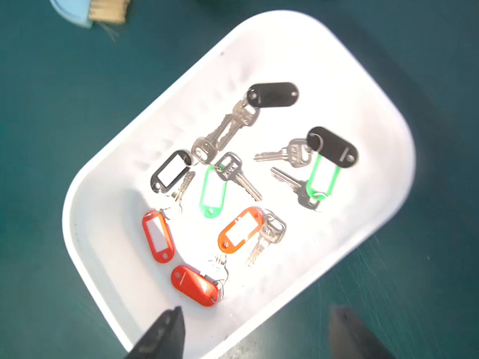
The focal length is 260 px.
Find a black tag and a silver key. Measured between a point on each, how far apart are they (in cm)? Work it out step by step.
Black tag: pixel (334, 148), depth ≈ 23.3 cm
Silver key: pixel (227, 167), depth ≈ 24.9 cm
Offset in the image plane ≈ 9.9 cm
Depth offset = 24.9 − 23.3 = 1.6 cm
Total distance = √(offset in the image plane² + depth offset²) = √(9.9² + 1.6²) = 10.0 cm
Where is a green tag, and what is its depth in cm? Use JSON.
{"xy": [215, 186], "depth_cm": 25.0}
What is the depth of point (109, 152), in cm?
19.3
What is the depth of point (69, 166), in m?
0.280
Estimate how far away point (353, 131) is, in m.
0.224
